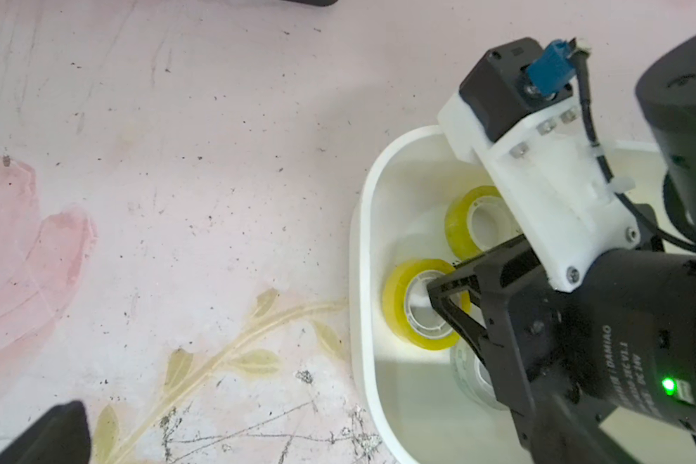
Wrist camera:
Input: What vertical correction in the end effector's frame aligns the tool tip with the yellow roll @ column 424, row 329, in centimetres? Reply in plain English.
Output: It's 12 cm down.
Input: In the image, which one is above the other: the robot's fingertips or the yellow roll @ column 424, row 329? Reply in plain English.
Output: In the image, the yellow roll @ column 424, row 329 is above the robot's fingertips.
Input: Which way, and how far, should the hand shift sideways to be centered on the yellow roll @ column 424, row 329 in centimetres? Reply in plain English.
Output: Close to 7 cm right.
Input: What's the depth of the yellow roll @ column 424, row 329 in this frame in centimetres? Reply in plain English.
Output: I'd say 28 cm.
